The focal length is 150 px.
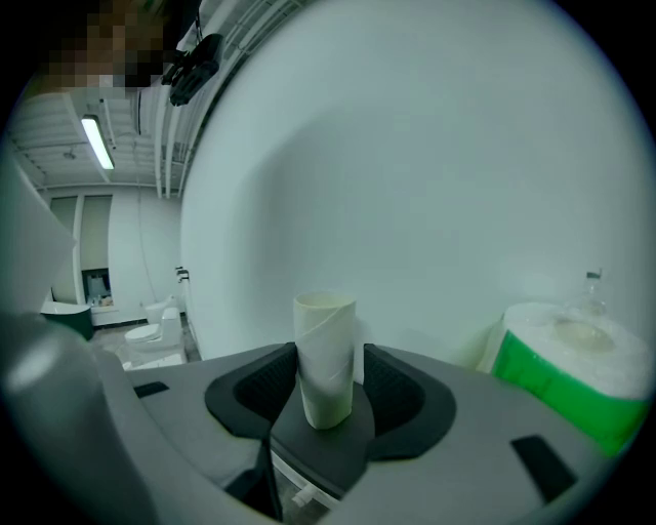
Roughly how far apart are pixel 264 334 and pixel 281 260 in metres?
0.143

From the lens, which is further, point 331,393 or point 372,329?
point 372,329

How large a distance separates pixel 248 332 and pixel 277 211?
0.253 metres

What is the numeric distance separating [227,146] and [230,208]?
0.240m

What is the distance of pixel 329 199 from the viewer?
0.484 feet

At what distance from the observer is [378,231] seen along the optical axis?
12.0 cm

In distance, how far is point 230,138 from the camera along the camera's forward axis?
33.9 cm

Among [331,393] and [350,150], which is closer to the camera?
[331,393]

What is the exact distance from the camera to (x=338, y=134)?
0.135m

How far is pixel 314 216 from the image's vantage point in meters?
0.161

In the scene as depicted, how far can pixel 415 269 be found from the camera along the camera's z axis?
0.105 m

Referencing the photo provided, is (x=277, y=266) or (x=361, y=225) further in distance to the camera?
(x=277, y=266)

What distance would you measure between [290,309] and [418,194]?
0.612 feet

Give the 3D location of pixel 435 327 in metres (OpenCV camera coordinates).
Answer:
(0.080, 0.049, 0.097)

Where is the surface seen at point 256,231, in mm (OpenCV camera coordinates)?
(-115, -51, 237)

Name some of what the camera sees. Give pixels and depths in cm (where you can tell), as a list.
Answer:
- tube [326, 360]: 9.2 cm
- green-wrapped roll [569, 380]

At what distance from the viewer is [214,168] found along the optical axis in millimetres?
414

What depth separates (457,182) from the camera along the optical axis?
3.21 inches
